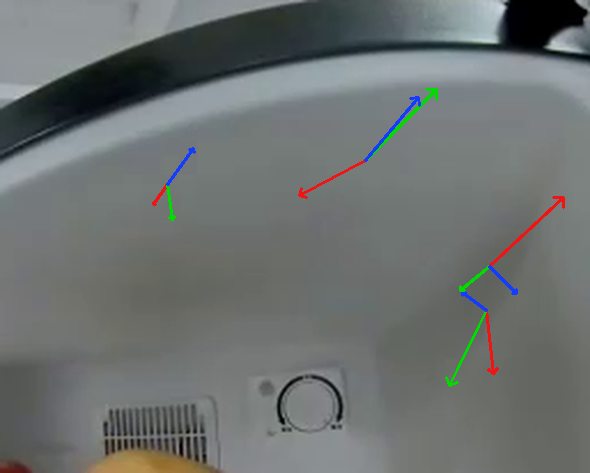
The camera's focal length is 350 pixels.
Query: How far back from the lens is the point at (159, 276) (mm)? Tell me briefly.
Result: Looks like 115 millimetres.
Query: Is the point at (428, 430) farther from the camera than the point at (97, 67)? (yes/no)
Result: Yes.
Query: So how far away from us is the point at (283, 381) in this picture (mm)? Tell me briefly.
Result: It's roughly 232 millimetres from the lens.
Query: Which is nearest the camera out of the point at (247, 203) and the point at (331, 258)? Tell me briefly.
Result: The point at (247, 203) is closer to the camera.
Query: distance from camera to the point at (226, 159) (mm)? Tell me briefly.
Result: Around 75 millimetres.
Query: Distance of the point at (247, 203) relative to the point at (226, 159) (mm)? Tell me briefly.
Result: Estimated: 15 millimetres.
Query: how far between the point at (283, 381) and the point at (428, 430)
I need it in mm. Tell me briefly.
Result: About 105 millimetres.
